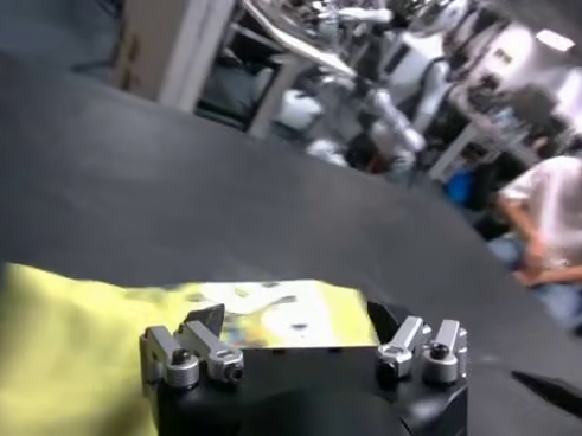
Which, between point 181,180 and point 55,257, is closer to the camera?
point 55,257

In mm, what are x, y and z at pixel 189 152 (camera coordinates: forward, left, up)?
(444, 117, 75)

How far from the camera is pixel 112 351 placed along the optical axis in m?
0.23

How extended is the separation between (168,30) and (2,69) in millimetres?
846

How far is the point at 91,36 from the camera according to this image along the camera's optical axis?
2.41 meters

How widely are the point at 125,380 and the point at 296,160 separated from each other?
0.40m

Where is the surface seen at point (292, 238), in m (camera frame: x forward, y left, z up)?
(0.422, -0.001, -0.023)

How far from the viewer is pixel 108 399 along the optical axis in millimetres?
207

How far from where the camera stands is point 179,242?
1.108 ft

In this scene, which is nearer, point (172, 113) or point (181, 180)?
point (181, 180)

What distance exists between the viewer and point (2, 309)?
0.21 metres

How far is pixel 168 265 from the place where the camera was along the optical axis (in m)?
0.31

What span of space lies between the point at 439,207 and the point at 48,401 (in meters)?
0.67

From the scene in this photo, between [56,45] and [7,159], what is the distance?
2291 millimetres

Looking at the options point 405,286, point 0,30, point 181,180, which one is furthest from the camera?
point 0,30

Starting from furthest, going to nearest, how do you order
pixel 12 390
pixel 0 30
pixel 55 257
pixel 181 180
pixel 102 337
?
pixel 0 30 → pixel 181 180 → pixel 55 257 → pixel 102 337 → pixel 12 390

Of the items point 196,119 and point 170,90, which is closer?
point 196,119

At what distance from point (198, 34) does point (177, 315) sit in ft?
3.27

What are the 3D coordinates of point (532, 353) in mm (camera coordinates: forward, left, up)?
(503, -312, -175)

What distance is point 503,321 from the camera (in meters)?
0.52

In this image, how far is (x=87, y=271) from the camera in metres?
0.27

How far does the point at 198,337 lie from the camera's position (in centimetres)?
17.6

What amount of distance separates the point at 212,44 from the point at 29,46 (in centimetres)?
150.3
